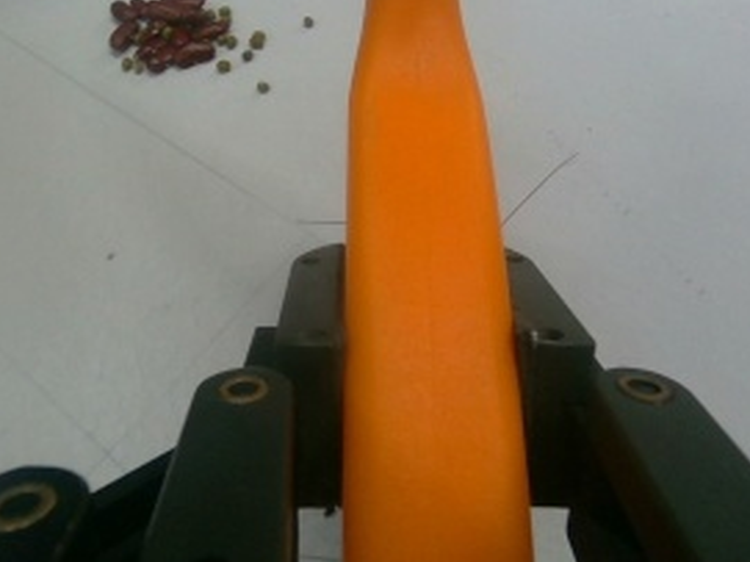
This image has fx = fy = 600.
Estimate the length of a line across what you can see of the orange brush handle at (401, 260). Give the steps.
True span ≈ 2.2 cm
Edges: (347, 260), (502, 260)
Apparent span = 502 - 347 = 155 px
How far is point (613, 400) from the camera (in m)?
0.069
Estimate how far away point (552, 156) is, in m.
0.218
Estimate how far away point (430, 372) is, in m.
0.078
